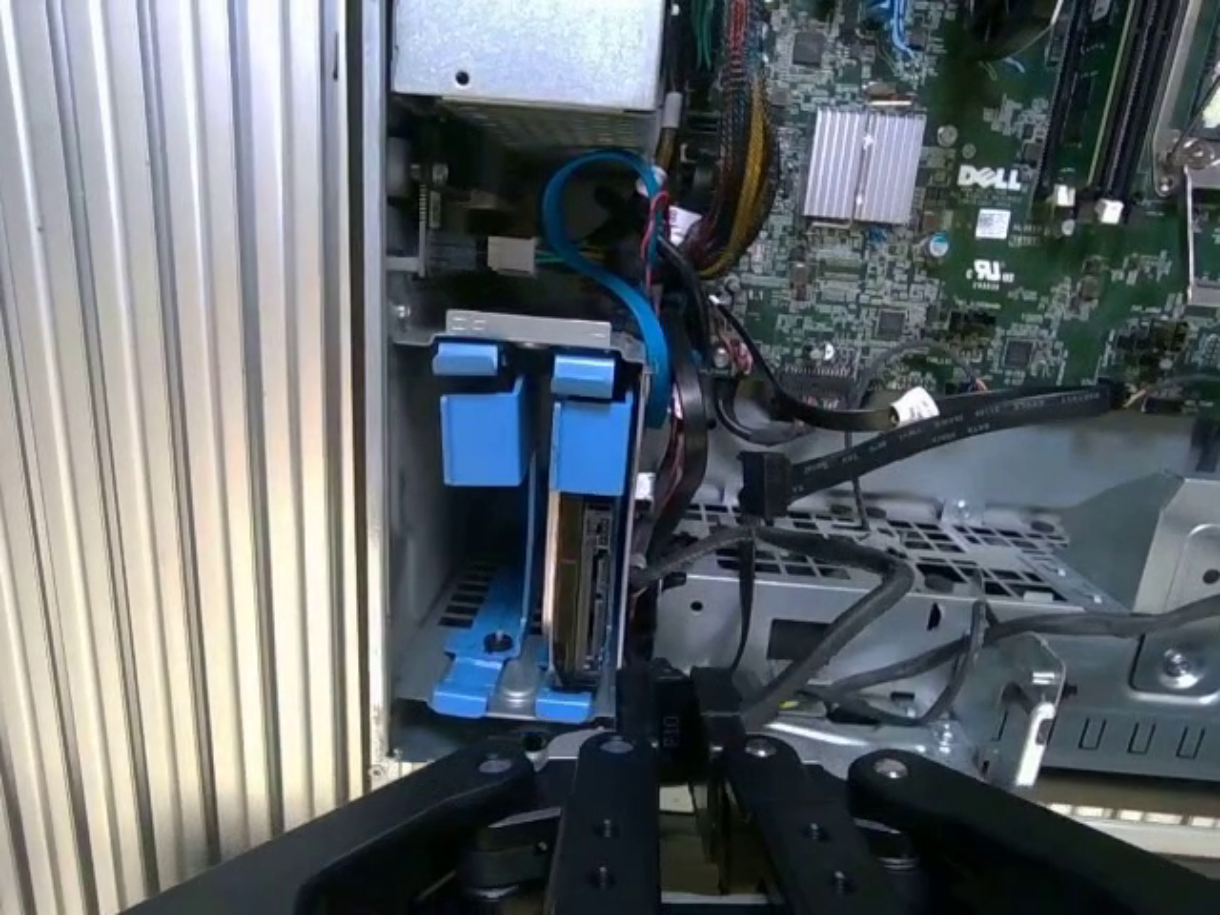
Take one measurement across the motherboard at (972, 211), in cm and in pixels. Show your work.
Actual size ~ 12.4 cm
Edge pixels: (972, 56), (972, 365)
Size in pixels = 365 - 56 = 309 px
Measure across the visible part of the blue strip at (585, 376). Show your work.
Actual size ~ 1.5 cm
Edge pixels: (554, 374), (613, 379)
Size in pixels = sqrt((613 - 554)**2 + (379 - 374)**2) = 59 px
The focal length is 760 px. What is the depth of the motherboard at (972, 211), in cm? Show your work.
Distance from the camera = focal length * actual size / size in pixels = 760 * 12.4 / 309 = 30.5 cm
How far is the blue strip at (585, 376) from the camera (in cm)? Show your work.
Distance from the camera = focal length * actual size / size in pixels = 760 * 1.5 / 59 = 19.3 cm
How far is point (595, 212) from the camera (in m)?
0.267
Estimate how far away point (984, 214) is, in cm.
31.2
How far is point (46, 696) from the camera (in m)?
0.415
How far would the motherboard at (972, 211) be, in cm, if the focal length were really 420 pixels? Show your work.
Distance from the camera = focal length * actual size / size in pixels = 420 * 12.4 / 309 = 16.9 cm
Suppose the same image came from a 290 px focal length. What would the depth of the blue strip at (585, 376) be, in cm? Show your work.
Distance from the camera = focal length * actual size / size in pixels = 290 * 1.5 / 59 = 7.4 cm
